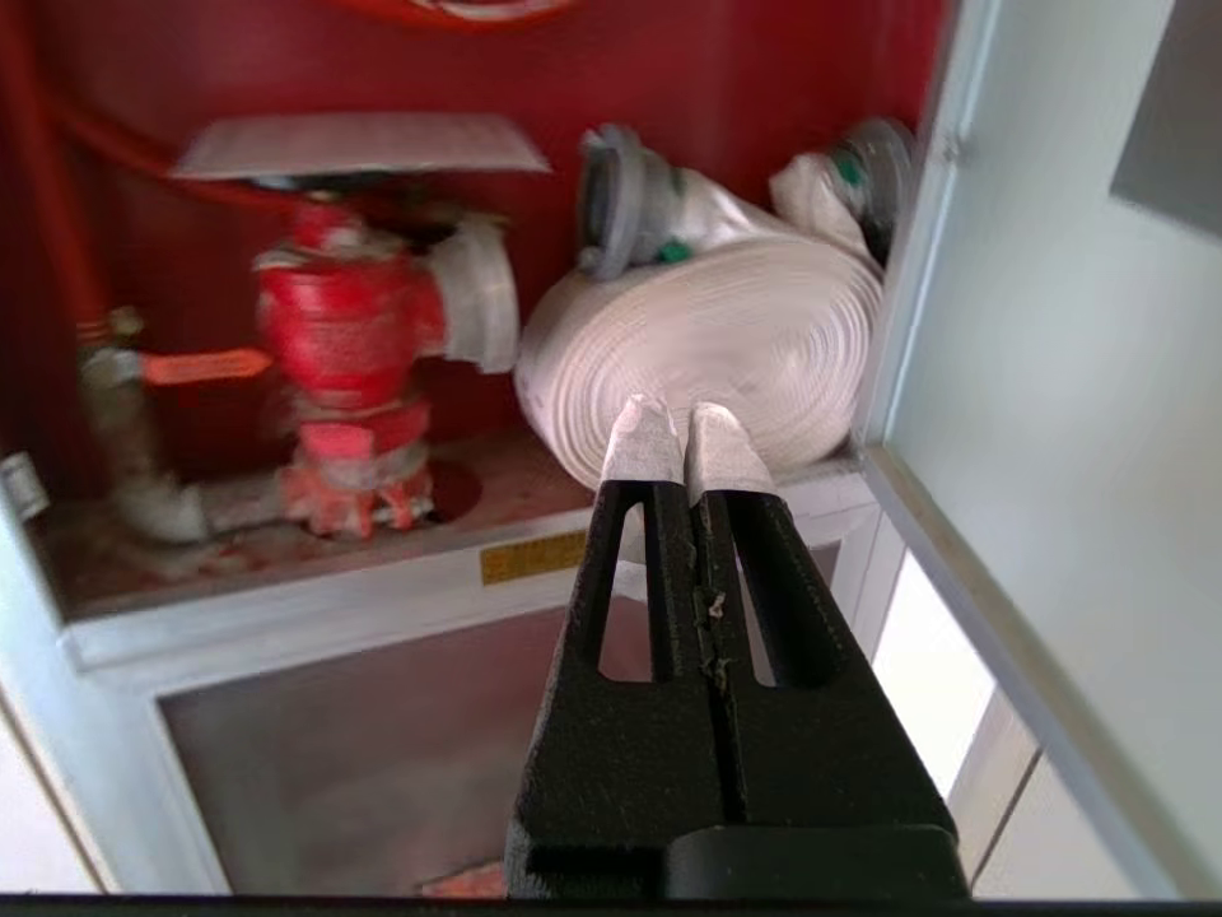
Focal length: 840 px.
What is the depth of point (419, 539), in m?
0.610
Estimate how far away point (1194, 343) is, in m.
0.400
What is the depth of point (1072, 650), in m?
0.495
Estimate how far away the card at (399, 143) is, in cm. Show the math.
Physical span ≈ 19.6 cm
Opposite edges: (185, 150), (529, 139)
Span in the image = √((529 - 185)² + (150 - 139)²) = 344 px
Distance = focal length × physical span / span in the image = 840 × 19.6 / 344 = 47.9 cm
